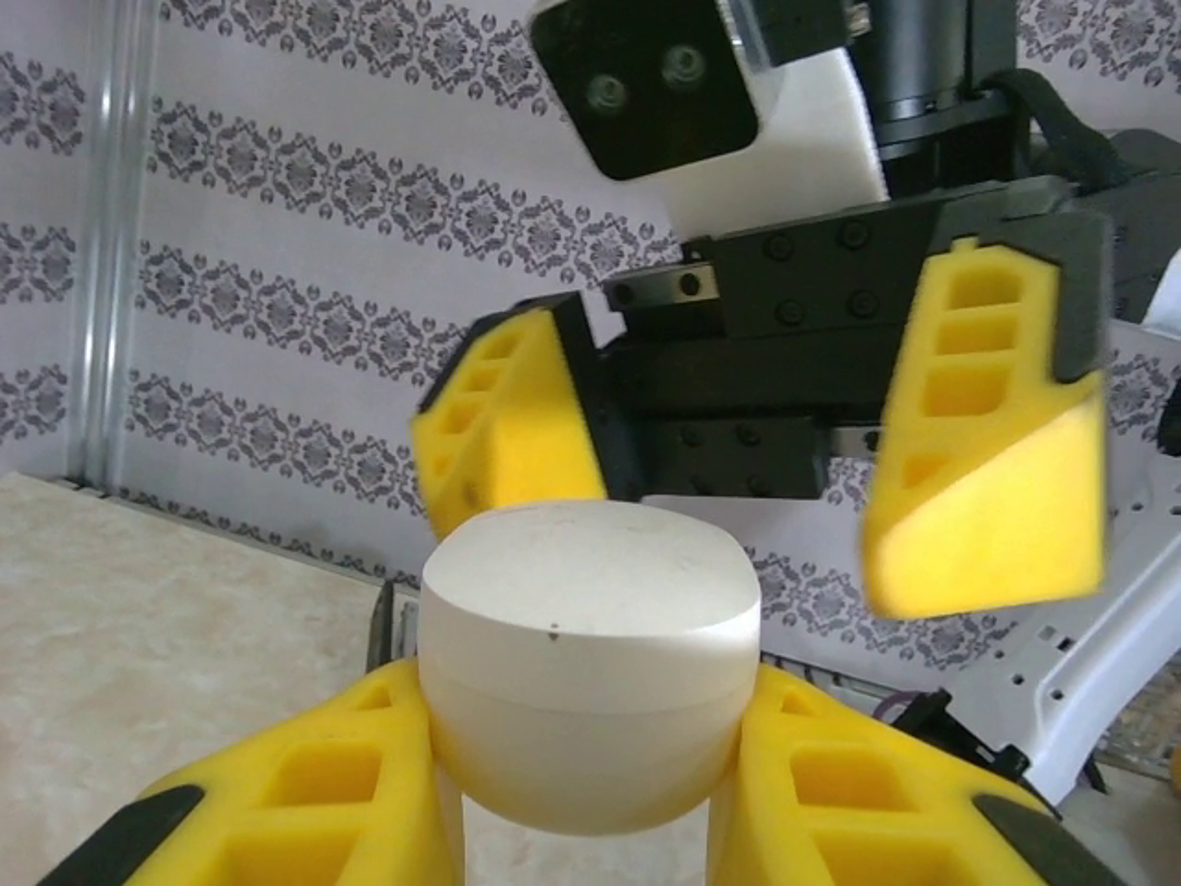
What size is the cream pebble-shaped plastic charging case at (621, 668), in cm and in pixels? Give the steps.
Real span: about 3.6 cm
Edges: (419, 668), (757, 668)
Span in the image = 757 - 419 = 338 px
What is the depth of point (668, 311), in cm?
19.1
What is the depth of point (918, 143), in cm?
20.0
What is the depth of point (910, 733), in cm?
39.5
